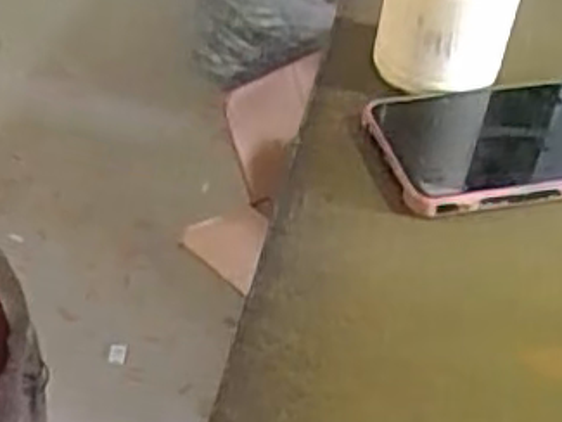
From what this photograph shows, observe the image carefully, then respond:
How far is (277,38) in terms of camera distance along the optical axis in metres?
1.568

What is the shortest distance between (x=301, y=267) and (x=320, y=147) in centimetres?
8.1

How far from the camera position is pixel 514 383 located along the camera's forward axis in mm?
399

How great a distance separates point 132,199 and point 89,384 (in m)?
0.355

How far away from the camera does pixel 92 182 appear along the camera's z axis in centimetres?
147.9

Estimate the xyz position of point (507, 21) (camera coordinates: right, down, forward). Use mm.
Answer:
(116, -97, 503)

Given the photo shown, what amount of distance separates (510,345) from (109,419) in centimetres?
86.3

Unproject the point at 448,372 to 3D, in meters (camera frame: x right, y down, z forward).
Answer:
(0.067, 0.065, 0.395)

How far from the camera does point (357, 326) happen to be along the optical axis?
0.406 m

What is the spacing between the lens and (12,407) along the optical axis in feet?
2.213

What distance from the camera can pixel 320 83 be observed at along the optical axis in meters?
0.520

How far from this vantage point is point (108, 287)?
4.302 feet

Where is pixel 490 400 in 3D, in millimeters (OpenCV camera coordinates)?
(83, 75, 390)

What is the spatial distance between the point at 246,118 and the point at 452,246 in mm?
817

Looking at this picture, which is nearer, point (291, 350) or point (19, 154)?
point (291, 350)

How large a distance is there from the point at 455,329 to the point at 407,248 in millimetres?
49

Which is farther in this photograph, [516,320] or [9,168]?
[9,168]

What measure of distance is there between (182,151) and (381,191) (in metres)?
1.081

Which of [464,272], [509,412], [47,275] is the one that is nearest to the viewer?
[509,412]

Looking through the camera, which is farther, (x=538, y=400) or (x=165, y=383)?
(x=165, y=383)

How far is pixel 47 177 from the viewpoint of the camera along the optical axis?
1464 millimetres

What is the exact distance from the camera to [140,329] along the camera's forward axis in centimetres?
124.5

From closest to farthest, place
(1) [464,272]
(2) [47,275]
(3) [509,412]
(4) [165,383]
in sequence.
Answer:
1. (3) [509,412]
2. (1) [464,272]
3. (4) [165,383]
4. (2) [47,275]
